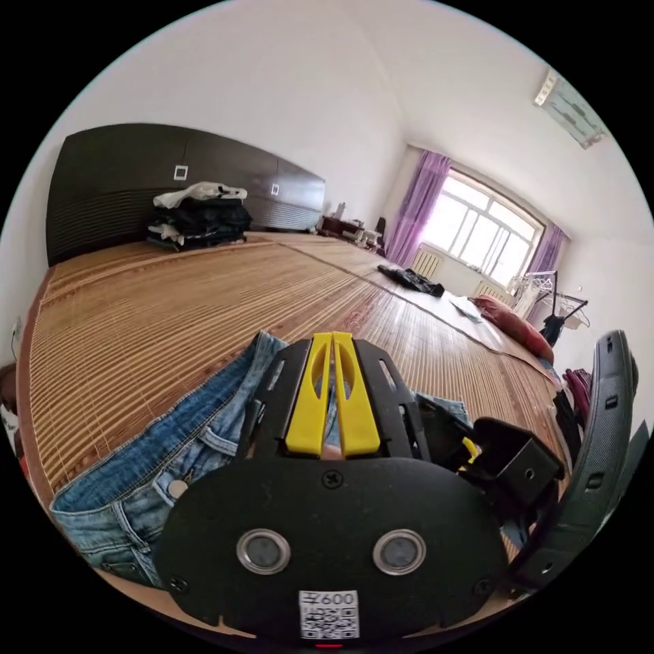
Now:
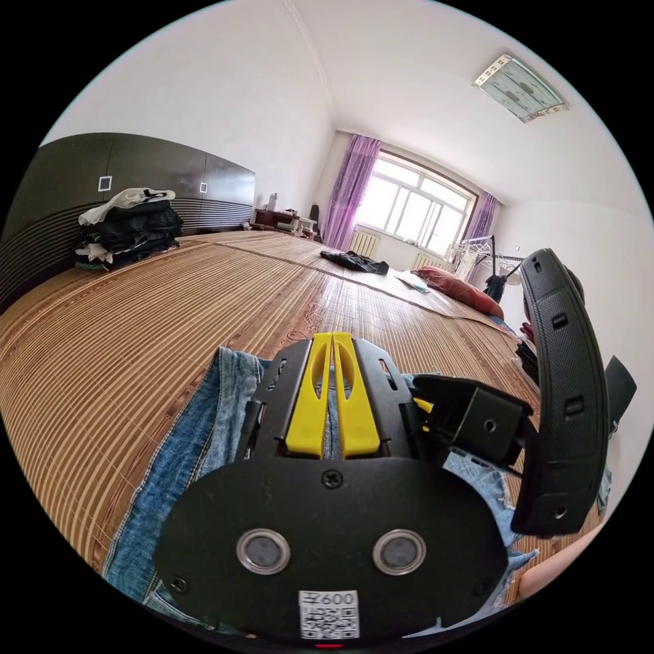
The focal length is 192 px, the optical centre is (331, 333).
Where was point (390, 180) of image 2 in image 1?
[459, 201]
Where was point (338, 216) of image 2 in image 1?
[404, 232]
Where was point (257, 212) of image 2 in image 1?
[324, 218]
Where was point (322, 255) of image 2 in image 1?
[379, 268]
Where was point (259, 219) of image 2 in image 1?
[325, 226]
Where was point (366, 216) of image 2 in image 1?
[432, 235]
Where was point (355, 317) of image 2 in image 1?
[393, 332]
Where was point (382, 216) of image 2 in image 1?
[448, 238]
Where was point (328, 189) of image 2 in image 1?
[397, 203]
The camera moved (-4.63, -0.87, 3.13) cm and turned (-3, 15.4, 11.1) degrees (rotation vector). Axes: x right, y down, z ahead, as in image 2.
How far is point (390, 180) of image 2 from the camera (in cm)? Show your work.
Match in image 1: (459, 201)
Lens distortion: too large to triangulate
Depth by eye ≈ 387.3 cm
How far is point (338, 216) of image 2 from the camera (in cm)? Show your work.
Match in image 1: (404, 232)
Lens distortion: too large to triangulate
Depth by eye ≈ 428.6 cm
